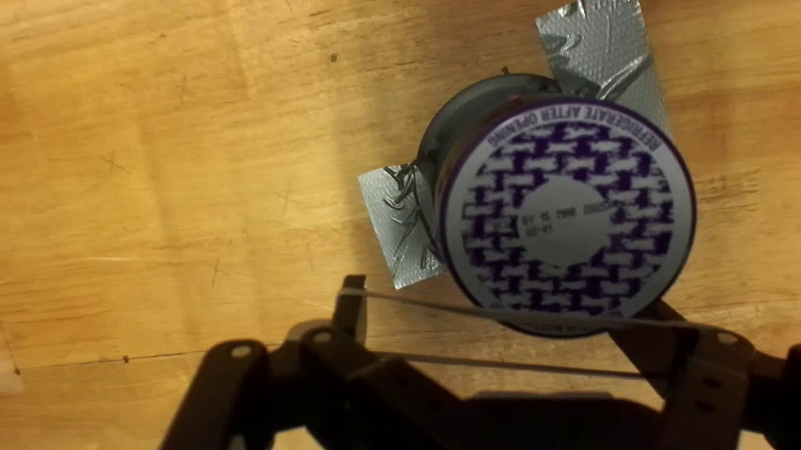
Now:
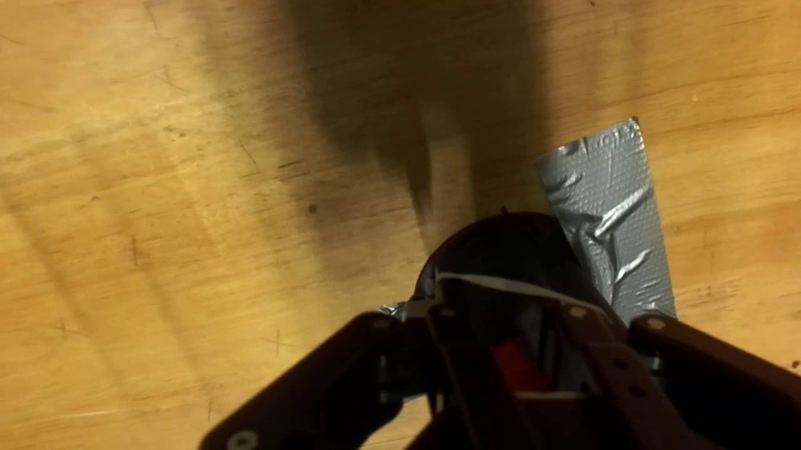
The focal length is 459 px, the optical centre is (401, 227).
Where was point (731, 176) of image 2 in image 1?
[734, 48]
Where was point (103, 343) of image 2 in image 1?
[140, 182]
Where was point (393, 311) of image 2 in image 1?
[395, 173]
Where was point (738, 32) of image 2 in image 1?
out of view
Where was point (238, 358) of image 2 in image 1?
[250, 213]
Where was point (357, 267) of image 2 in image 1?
[366, 121]
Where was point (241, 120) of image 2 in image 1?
out of view
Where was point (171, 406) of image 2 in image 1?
[183, 261]
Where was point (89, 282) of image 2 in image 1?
[142, 117]
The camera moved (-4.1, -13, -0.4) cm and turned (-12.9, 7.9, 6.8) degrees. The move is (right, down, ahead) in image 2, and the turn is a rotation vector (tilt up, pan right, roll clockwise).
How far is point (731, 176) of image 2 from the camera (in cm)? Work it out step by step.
Same point in image 1: (734, 48)
Lens distortion: small
With the camera's turn undone = (734, 48) rotated by (12.9, -7.9, -6.8) degrees = (651, -100)
Disparity in y = -100 - 176 = -276 px
Pixels from centre = -100 - 227 = -327 px
Depth = (focal length · move down - pixels from centre · move ahead) / disparity = (459 · (-13) - (-327) · (-0.4)) / (-276) = (-5967 - 130.8) / (-276) = -6097.8 / (-276) = 22.1 cm
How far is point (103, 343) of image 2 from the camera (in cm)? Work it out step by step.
Same point in image 1: (140, 182)
Lens distortion: small
With the camera's turn undone = (140, 182) rotated by (12.9, -7.9, -6.8) degrees = (23, 104)
Disparity in y = 104 - 343 = -239 px
Pixels from centre = 104 - 227 = -123 px
Depth = (focal length · move down - pixels from centre · move ahead) / disparity = (459 · (-13) - (-123) · (-0.4)) / (-239) = (-5967 - 49.2) / (-239) = -6016.2 / (-239) = 25.2 cm
